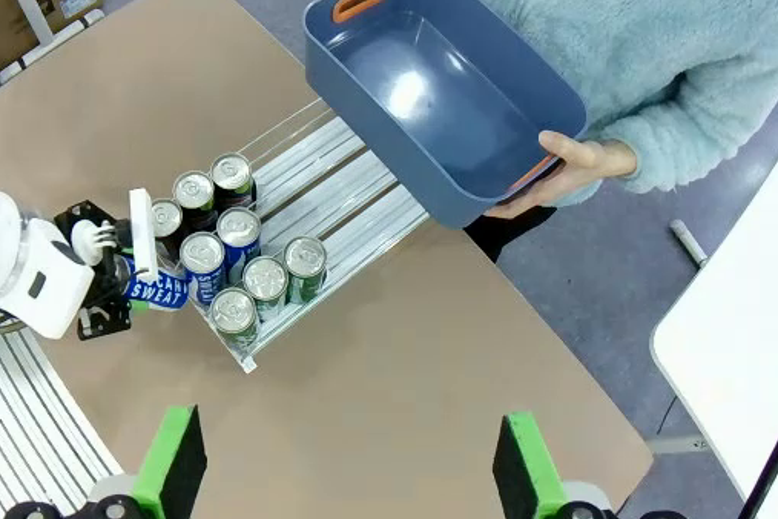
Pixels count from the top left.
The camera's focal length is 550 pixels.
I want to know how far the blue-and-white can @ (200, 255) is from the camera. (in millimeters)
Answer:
621 millimeters
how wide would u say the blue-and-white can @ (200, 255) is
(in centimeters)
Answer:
4.4 centimeters
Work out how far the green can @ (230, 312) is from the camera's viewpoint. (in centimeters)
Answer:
60.7 centimeters
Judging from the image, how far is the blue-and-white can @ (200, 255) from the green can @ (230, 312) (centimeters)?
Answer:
7.6 centimeters
